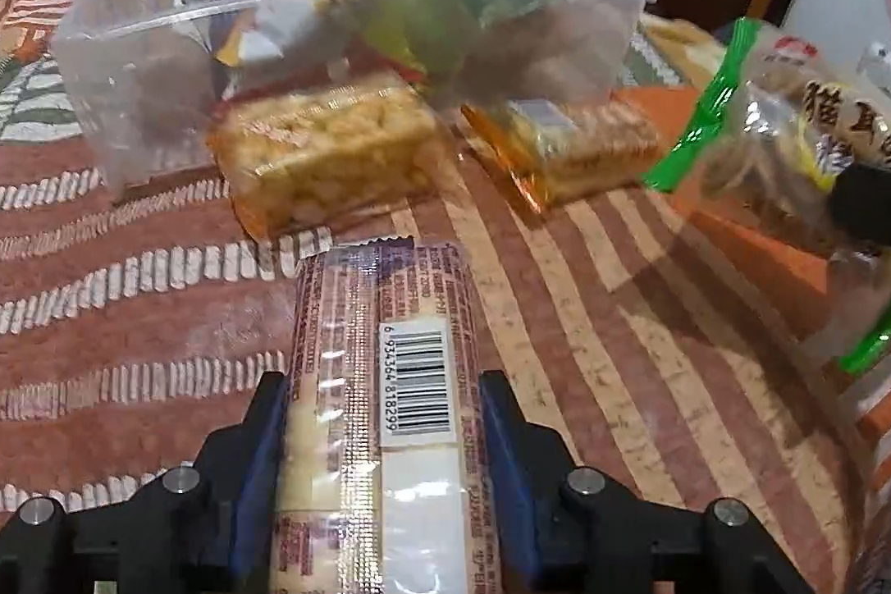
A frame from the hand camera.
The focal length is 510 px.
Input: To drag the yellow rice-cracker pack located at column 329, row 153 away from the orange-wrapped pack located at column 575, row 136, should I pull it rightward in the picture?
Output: no
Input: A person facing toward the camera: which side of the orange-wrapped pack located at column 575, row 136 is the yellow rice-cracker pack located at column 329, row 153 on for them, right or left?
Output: right
